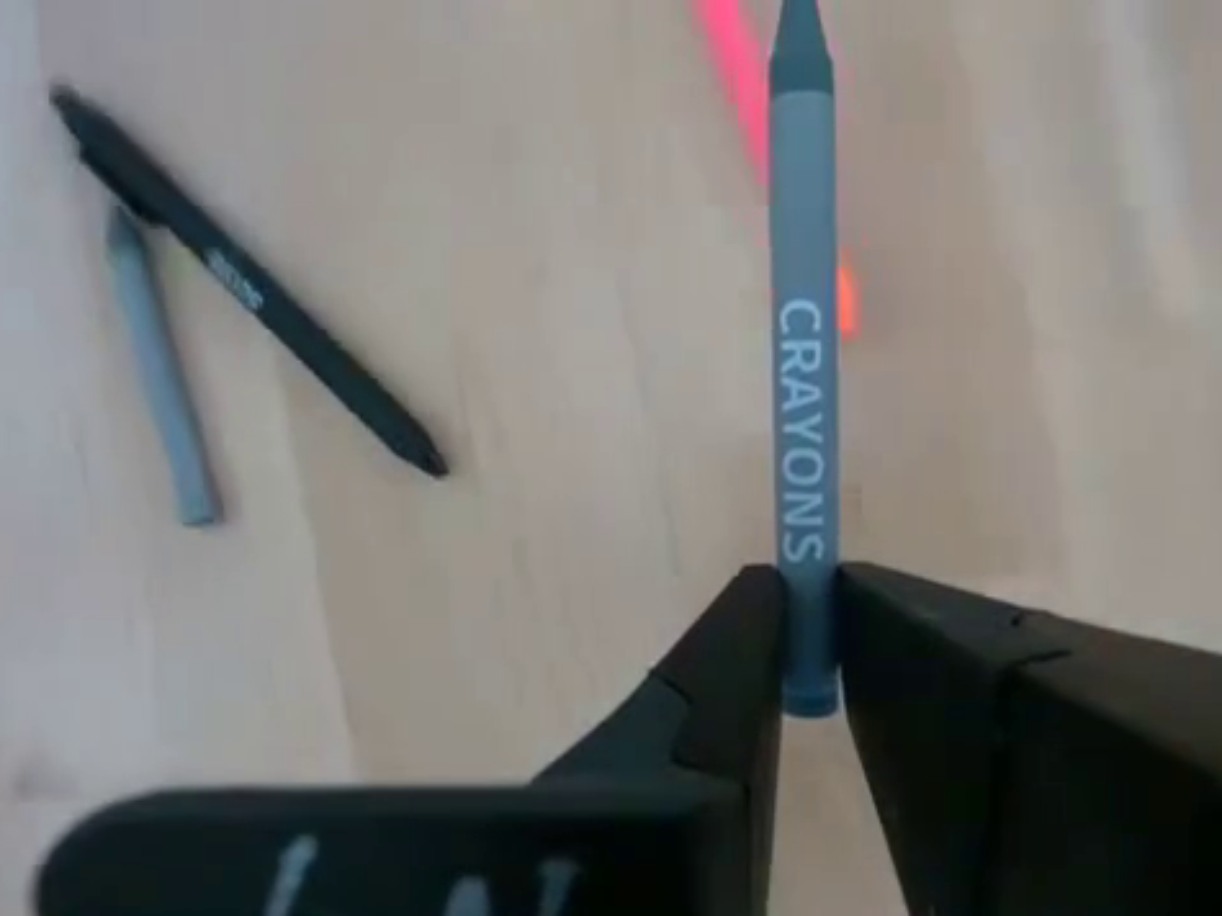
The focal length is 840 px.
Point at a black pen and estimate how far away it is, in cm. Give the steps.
Position in the image: (135, 178)
Edges: (53, 98), (438, 476)
Size in the image = √((438 − 53)² + (476 − 98)²) = 540 px
Real size ≈ 14.7 cm
Distance = focal length × real size / size in the image = 840 × 14.7 / 540 = 22.9 cm
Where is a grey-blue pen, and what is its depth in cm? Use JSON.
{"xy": [798, 73], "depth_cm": 9.7}
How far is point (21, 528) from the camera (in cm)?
22.5
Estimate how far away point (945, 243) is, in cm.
20.5
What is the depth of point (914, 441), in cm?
20.5
